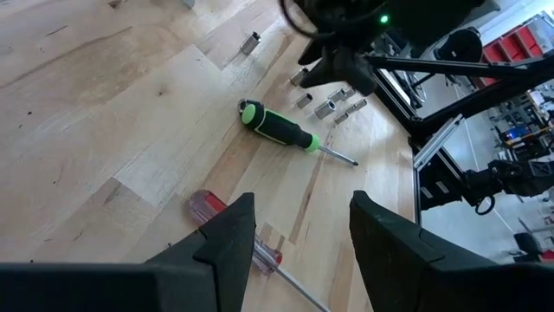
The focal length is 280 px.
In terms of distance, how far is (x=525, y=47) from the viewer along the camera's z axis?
354.3cm

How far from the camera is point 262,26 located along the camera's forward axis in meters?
0.438

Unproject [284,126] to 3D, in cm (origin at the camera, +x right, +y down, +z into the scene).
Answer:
(0.6, -3.7, 32.5)

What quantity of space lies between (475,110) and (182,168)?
60.5 centimetres

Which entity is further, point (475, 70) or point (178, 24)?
point (475, 70)

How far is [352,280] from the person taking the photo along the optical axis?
328 millimetres

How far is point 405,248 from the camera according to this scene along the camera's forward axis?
0.218 feet

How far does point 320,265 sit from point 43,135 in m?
0.271

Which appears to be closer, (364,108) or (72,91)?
(72,91)

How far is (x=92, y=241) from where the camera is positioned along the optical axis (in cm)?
18.3

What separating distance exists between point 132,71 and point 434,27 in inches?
10.76

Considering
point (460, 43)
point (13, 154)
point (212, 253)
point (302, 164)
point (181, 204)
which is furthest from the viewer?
point (460, 43)

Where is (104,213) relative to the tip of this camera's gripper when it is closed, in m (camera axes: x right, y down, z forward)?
(-0.132, 0.019, 0.085)

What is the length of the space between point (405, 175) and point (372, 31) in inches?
13.01

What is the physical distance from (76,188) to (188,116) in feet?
0.380

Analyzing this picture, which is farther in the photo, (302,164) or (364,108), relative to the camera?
(364,108)

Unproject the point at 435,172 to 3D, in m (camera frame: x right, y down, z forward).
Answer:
(0.393, 0.036, 0.698)

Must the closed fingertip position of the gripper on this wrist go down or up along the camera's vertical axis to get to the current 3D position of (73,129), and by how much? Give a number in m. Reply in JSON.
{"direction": "up", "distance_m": 0.040}

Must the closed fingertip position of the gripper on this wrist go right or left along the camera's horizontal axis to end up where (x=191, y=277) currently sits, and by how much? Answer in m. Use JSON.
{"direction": "left", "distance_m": 0.024}

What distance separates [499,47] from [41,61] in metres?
4.867

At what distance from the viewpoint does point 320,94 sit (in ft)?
1.526

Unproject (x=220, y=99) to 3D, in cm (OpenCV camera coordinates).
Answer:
(-6.5, -6.6, 31.2)

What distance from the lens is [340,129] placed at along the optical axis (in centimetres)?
46.0

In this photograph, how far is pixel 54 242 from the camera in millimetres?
171

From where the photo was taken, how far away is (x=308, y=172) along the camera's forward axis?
0.360m

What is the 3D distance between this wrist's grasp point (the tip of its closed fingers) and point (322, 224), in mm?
237

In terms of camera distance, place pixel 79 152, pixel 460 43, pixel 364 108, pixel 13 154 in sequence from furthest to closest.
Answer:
pixel 460 43, pixel 364 108, pixel 79 152, pixel 13 154
